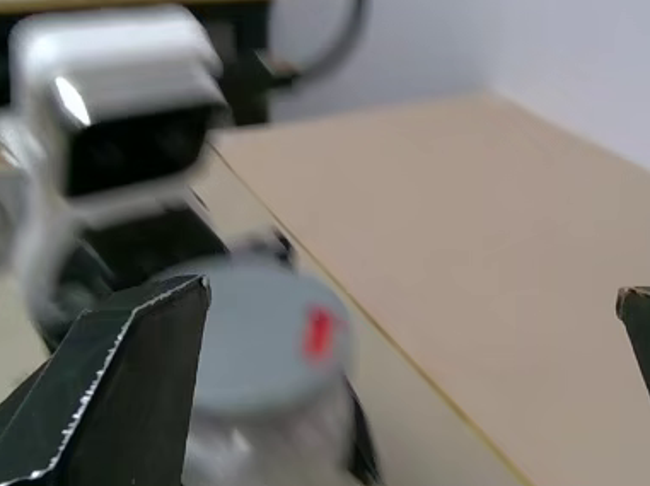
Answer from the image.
Q: depth check: the point at (183,127) beyond the point at (596,137)? True or false?
A: False
Q: For this photo, is the point at (558,118) or the point at (405,321) closer to the camera?
A: point at (405,321)
Q: Work out how far the point at (159,299) is from the camera's viewpoint. Use centimetres.
A: 8.4
Q: Range to the point at (410,316), in centimetres?
A: 46.6
Q: What is the direct line distance between the point at (183,127) and the point at (558,118), in centimetres?
A: 69.4
Q: What depth would a depth sensor at the camera report for the point at (620,307), in centimetres?
A: 10.1
Q: How far apart, point to point, are the point at (596,137) and the point at (405,321), in centimetres?
A: 42.0
